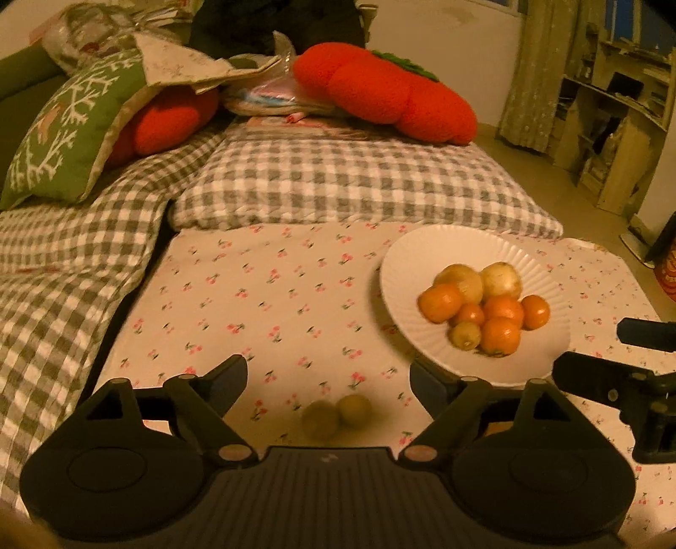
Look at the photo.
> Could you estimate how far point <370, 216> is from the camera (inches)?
16.4 in, roughly.
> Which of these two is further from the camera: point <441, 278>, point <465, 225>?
Point <465, 225> is the farther one.
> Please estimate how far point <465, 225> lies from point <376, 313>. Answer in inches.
That's roughly 8.7 in.
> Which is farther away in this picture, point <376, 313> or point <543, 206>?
It would be point <543, 206>.
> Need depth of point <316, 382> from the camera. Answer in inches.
I'd estimate 10.4 in.
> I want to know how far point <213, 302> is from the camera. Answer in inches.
It's 12.8 in away.
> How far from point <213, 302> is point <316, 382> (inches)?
Roughly 5.7 in in a straight line.
